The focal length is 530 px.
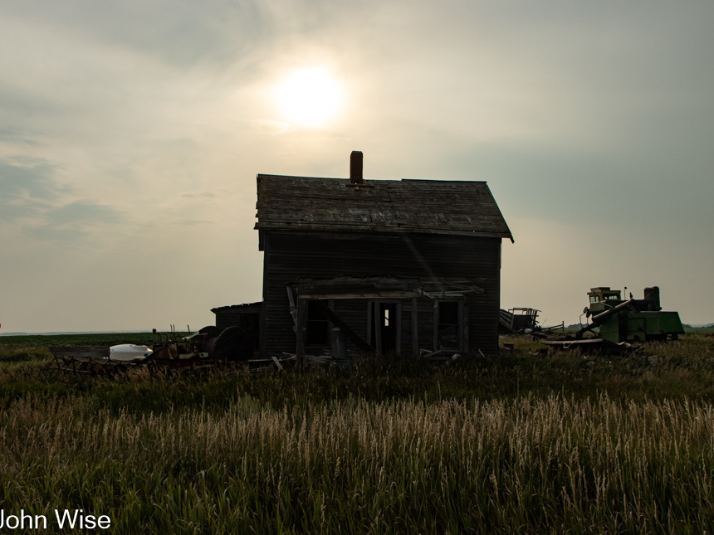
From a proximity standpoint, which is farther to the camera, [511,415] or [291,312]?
[291,312]

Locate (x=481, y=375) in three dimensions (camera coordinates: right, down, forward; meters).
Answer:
(2.69, 2.33, 11.39)

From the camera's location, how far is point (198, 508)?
3.65 metres

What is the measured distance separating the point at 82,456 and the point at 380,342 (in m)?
11.3

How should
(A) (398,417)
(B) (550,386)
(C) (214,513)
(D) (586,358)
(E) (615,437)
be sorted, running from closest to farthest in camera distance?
(C) (214,513) → (E) (615,437) → (A) (398,417) → (B) (550,386) → (D) (586,358)

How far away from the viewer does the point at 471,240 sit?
1823 centimetres

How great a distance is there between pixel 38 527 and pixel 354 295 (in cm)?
1119

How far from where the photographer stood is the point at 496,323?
1833cm

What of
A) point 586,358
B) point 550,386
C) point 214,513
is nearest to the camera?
point 214,513

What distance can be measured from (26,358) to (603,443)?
90.8 feet

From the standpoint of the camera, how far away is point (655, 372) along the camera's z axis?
13.0 meters

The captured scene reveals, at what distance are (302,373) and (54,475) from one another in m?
8.01

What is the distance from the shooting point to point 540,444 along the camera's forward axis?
14.9 feet

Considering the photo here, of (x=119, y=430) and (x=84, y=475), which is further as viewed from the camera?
(x=119, y=430)

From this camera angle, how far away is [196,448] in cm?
485

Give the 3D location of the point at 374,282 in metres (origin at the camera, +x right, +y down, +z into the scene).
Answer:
(0.50, 0.44, 15.57)

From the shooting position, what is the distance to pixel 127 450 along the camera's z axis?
16.7 ft

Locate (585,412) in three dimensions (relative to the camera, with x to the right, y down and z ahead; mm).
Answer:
(2960, 1879, 6800)

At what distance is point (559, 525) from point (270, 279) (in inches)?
566

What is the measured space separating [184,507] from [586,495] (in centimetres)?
282

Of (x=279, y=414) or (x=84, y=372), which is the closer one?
(x=279, y=414)

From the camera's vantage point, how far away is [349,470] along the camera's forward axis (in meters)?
4.35

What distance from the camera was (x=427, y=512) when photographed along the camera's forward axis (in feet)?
11.6
